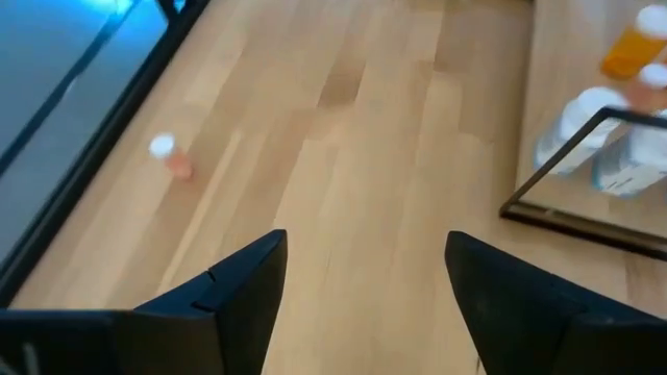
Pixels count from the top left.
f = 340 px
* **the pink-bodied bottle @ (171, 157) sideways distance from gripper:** 19.5 centimetres left
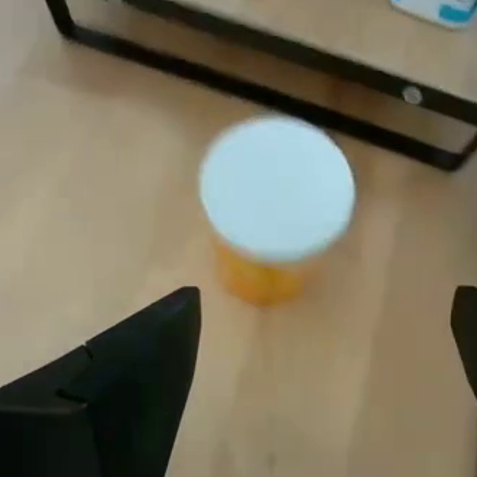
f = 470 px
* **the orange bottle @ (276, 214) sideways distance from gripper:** 1.2 centimetres left
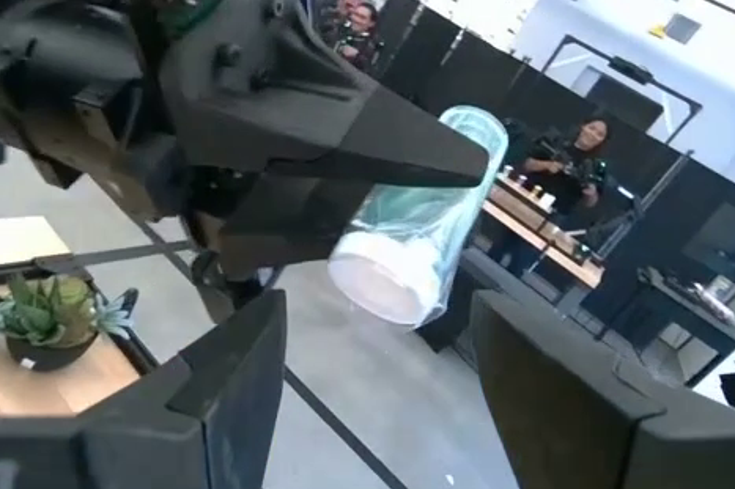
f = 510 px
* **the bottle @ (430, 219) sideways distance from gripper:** 1.5 centimetres right
